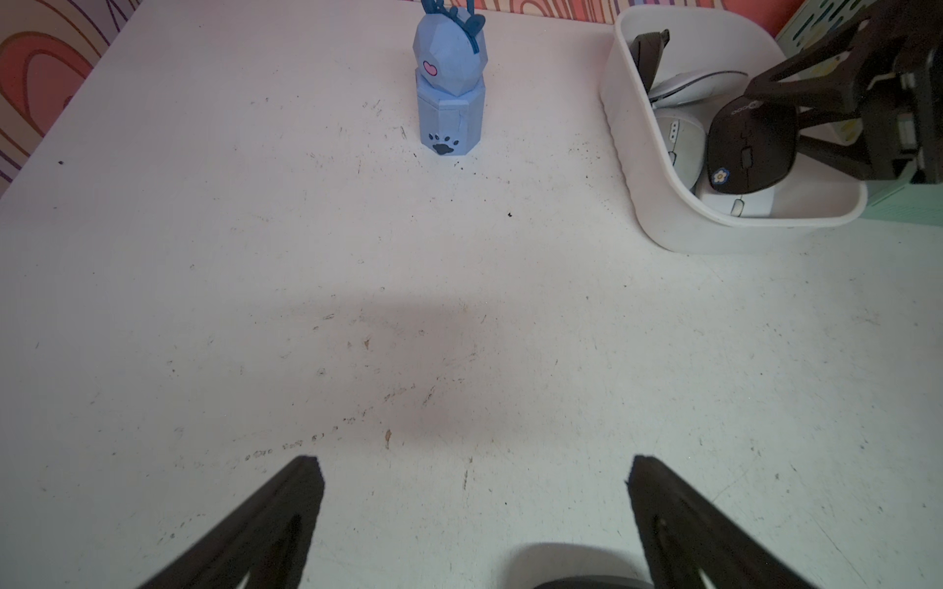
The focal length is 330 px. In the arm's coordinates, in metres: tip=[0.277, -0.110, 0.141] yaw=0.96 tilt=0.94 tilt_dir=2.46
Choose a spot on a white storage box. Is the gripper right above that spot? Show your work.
White storage box: at (820, 199)
Where the gripper would land: (453, 470)
Gap right in the image ≈ 0.297 m
Gap up in the image ≈ 0.187 m
Image right, in the arm's axes = (cos(yaw), sin(yaw)) = (cos(0.96), sin(0.96)) = (0.574, 0.819)
Image up, in the arm's axes = (-sin(yaw), cos(yaw)) = (-0.819, 0.574)
Move = gap right * image right + gap up * image up = 0.297 * (0.574, 0.819) + 0.187 * (-0.819, 0.574) = (0.017, 0.351) m
Target = tip + move = (0.277, -0.110) + (0.017, 0.351) = (0.294, 0.241) m
Length of the move = sqrt(0.017^2 + 0.351^2) = 0.351 m
Lined up (within 0.02 m)? 0.351 >= 0.02, so no
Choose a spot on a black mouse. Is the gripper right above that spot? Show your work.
Black mouse: at (754, 127)
Where the gripper would land: (453, 470)
Gap right in the image ≈ 0.242 m
Gap up in the image ≈ 0.239 m
Image right, in the arm's axes = (cos(yaw), sin(yaw)) = (cos(0.96), sin(0.96)) = (0.574, 0.819)
Image up, in the arm's axes = (-sin(yaw), cos(yaw)) = (-0.819, 0.574)
Move = gap right * image right + gap up * image up = 0.242 * (0.574, 0.819) + 0.239 * (-0.819, 0.574) = (-0.057, 0.335) m
Target = tip + move = (0.277, -0.110) + (-0.057, 0.335) = (0.220, 0.225) m
Length of the move = sqrt((-0.057)^2 + 0.335^2) = 0.340 m
Lined up (within 0.02 m)? 0.340 >= 0.02, so no
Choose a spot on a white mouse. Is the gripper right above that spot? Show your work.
White mouse: at (682, 129)
Where the gripper would land: (453, 470)
Gap right in the image ≈ 0.199 m
Gap up in the image ≈ 0.258 m
Image right, in the arm's axes = (cos(yaw), sin(yaw)) = (cos(0.96), sin(0.96)) = (0.574, 0.819)
Image up, in the arm's axes = (-sin(yaw), cos(yaw)) = (-0.819, 0.574)
Move = gap right * image right + gap up * image up = 0.199 * (0.574, 0.819) + 0.258 * (-0.819, 0.574) = (-0.097, 0.311) m
Target = tip + move = (0.277, -0.110) + (-0.097, 0.311) = (0.180, 0.201) m
Length of the move = sqrt((-0.097)^2 + 0.311^2) = 0.326 m
Lined up (within 0.02 m)? 0.326 >= 0.02, so no
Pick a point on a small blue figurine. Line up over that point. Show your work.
Small blue figurine: at (450, 50)
Where the gripper would land: (453, 470)
Gap right in the image ≈ -0.013 m
Gap up in the image ≈ 0.258 m
Image right, in the arm's axes = (cos(yaw), sin(yaw)) = (cos(0.96), sin(0.96)) = (0.574, 0.819)
Image up, in the arm's axes = (-sin(yaw), cos(yaw)) = (-0.819, 0.574)
Move = gap right * image right + gap up * image up = -0.013 * (0.574, 0.819) + 0.258 * (-0.819, 0.574) = (-0.219, 0.137) m
Target = tip + move = (0.277, -0.110) + (-0.219, 0.137) = (0.058, 0.027) m
Length of the move = sqrt((-0.219)^2 + 0.137^2) = 0.258 m
Lined up before the move (within 0.02 m)? 0.258 >= 0.02, so no
